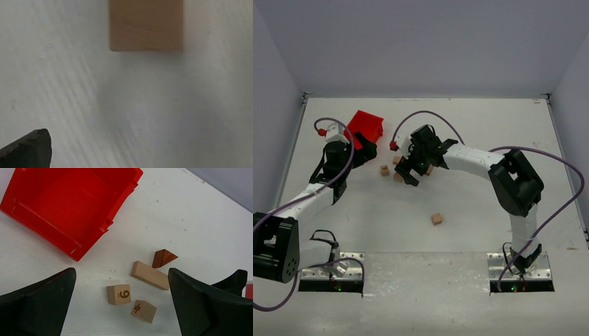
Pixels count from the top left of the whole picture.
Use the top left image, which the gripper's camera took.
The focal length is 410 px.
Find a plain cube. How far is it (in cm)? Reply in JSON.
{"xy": [145, 13], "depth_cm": 16.3}
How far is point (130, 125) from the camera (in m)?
0.200
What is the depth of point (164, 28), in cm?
16.4
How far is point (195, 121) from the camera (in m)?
0.199
